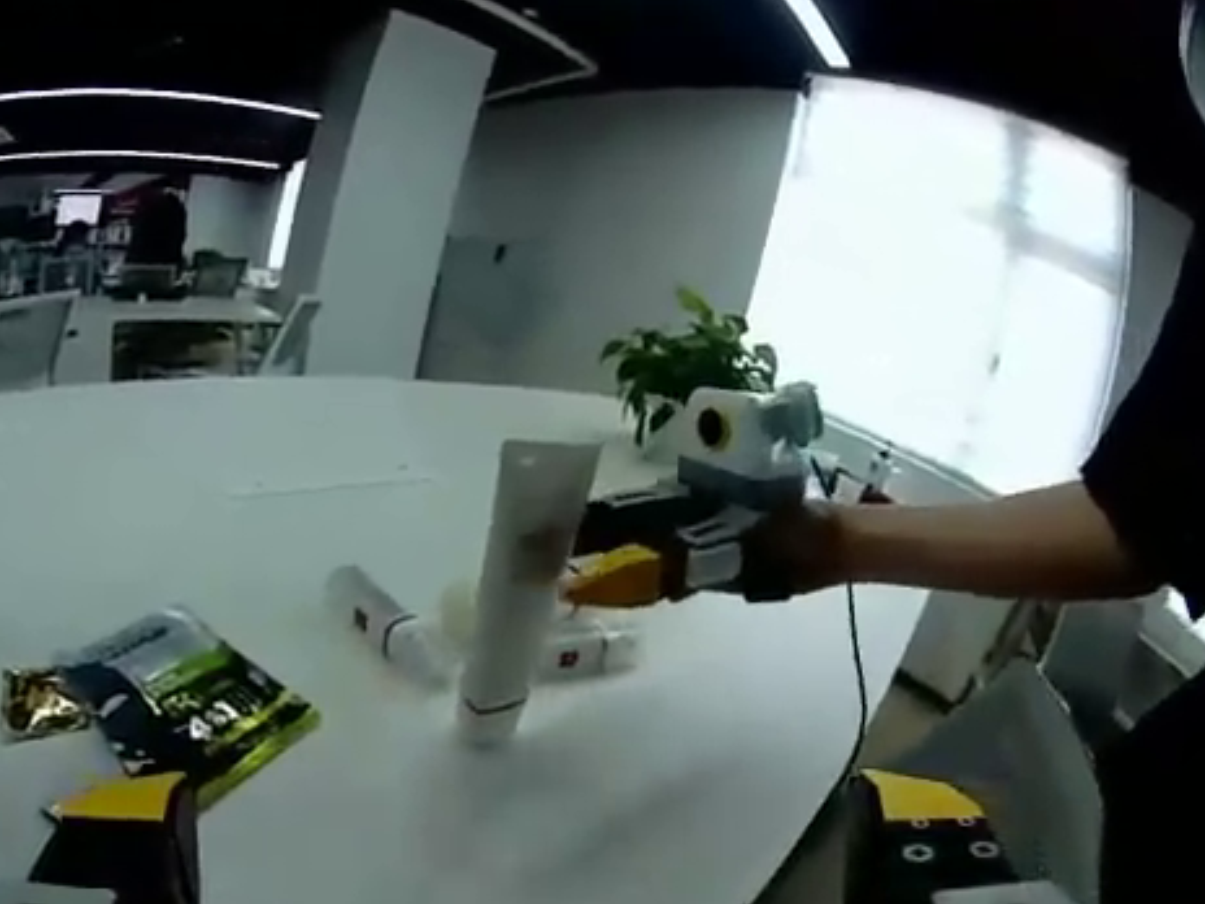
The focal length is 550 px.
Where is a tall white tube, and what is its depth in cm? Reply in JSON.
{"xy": [544, 489], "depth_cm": 25.4}
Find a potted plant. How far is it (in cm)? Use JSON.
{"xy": [663, 364], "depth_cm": 105.2}
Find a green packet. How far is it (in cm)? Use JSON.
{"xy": [180, 702], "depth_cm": 27.2}
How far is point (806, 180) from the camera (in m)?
2.029
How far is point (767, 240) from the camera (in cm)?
224.7
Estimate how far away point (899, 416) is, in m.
1.962
